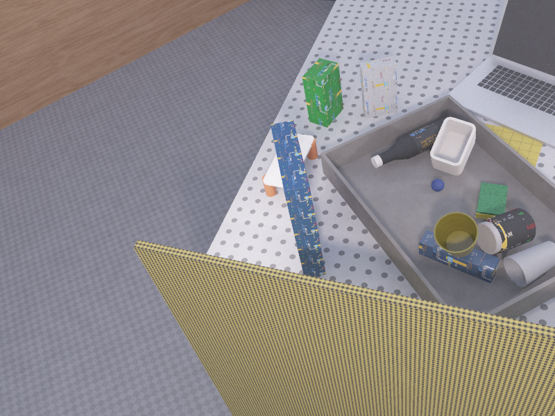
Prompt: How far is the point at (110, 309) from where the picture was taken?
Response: about 2.55 meters

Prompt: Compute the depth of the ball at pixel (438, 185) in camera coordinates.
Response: about 1.46 meters

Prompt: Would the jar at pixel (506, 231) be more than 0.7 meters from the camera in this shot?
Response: yes

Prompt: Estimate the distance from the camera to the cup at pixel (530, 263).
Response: about 1.23 meters

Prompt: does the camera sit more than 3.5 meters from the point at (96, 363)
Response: no

